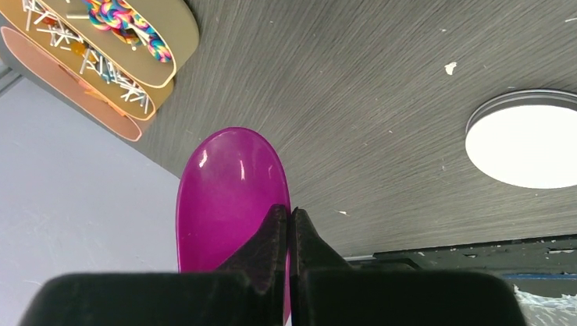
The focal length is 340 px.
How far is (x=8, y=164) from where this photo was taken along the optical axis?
66.4cm

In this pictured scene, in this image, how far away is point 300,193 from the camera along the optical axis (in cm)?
47.9

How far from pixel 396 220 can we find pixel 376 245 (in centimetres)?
10.1

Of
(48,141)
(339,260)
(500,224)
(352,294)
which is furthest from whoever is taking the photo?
(48,141)

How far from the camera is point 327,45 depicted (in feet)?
0.814

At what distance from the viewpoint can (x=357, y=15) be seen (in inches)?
8.54

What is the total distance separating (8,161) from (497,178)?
0.818 meters

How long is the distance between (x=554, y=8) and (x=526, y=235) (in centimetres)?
22.6

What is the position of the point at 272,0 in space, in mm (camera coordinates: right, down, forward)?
(-11, -114, 240)

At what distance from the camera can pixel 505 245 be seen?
33.6 cm

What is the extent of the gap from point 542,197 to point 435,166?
84 millimetres

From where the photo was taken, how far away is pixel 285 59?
0.280 meters

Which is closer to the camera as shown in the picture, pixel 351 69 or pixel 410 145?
pixel 351 69

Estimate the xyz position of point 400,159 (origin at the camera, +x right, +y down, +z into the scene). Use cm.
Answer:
(10.4, -0.3, 31.0)

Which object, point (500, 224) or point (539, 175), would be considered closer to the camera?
point (539, 175)

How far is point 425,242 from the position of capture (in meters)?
0.417

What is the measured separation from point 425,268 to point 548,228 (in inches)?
8.48

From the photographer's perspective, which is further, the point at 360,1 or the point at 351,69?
the point at 351,69

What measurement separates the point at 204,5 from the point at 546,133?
262mm

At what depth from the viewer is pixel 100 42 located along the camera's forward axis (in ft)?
1.059

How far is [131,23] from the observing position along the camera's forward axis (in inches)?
12.27

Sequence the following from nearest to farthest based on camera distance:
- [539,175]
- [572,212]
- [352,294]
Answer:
1. [352,294]
2. [539,175]
3. [572,212]

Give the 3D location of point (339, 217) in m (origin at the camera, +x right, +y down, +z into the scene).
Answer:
(0.073, 0.079, 0.482)
